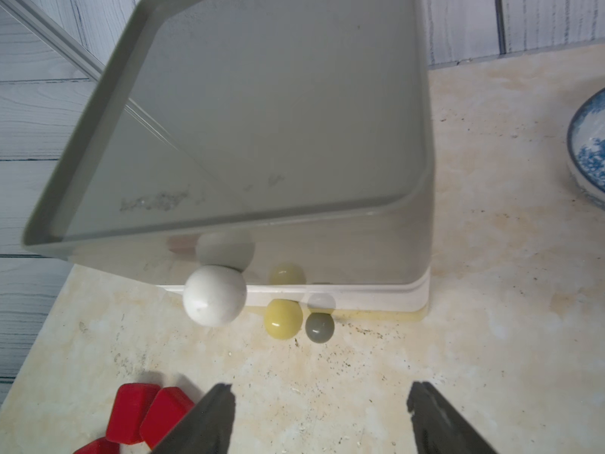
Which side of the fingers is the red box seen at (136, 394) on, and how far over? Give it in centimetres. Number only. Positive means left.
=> 23
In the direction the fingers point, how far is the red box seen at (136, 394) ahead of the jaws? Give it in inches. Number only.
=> 5
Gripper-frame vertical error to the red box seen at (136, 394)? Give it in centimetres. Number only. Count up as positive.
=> -21
